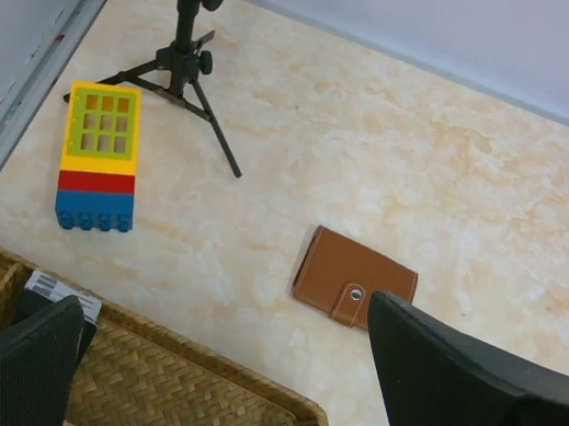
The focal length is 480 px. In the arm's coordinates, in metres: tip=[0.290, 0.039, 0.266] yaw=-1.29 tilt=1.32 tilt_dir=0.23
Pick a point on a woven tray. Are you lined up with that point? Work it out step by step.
Woven tray: at (194, 400)
Where the gripper would land if it went straight down: (168, 403)
Offset right in the image ≈ 0.021 m
Offset up in the image ≈ 0.003 m
Image right, in the arm's axes = (cos(yaw), sin(yaw)) = (cos(-1.29), sin(-1.29)) = (0.277, -0.961)
Image up, in the arm's axes = (-sin(yaw), cos(yaw)) = (0.961, 0.277)
Move = offset right × image right + offset up × image up = 0.021 × (0.277, -0.961) + 0.003 × (0.961, 0.277) = (0.009, -0.019) m
New position = tip + move = (0.290, 0.039) + (0.009, -0.019) = (0.299, 0.020) m
Distance to move = √(0.009² + (-0.019)²) = 0.021 m
Lined up (within 0.02 m)? 0.021 ≥ 0.02, so no
